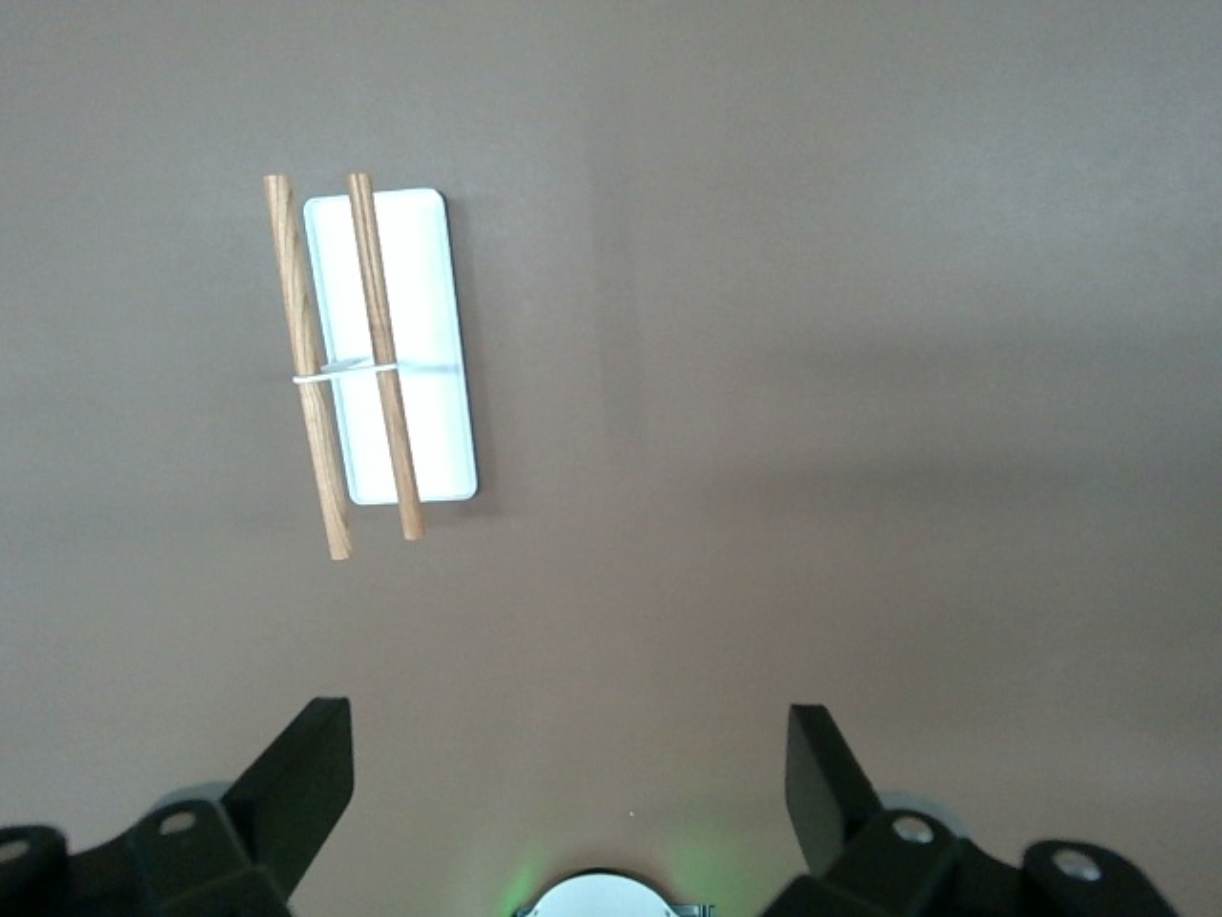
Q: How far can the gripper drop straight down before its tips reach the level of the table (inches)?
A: 17.0
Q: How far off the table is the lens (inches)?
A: 22.6
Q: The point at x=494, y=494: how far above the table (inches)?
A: 0.0
